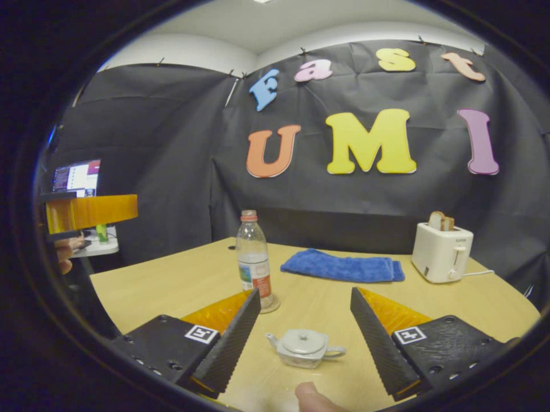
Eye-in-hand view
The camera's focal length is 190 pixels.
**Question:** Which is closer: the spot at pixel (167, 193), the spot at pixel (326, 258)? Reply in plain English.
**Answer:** Between the spot at pixel (167, 193) and the spot at pixel (326, 258), the one closer to the camera is the spot at pixel (326, 258).

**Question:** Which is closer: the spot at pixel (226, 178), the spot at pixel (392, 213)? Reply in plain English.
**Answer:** Between the spot at pixel (226, 178) and the spot at pixel (392, 213), the one closer to the camera is the spot at pixel (392, 213).

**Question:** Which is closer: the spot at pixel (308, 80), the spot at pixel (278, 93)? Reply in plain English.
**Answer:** Between the spot at pixel (308, 80) and the spot at pixel (278, 93), the one closer to the camera is the spot at pixel (308, 80).

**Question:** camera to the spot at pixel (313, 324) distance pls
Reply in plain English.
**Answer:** The estimated depth of the spot at pixel (313, 324) from the camera is 27.2 cm.

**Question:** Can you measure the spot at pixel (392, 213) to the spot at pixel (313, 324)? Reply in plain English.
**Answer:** Measured point to point, the spot at pixel (392, 213) and the spot at pixel (313, 324) are 53.8 cm apart.

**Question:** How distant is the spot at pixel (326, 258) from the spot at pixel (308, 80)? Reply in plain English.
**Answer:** The Euclidean distance from the spot at pixel (308, 80) to the spot at pixel (326, 258) measures 100.1 cm.

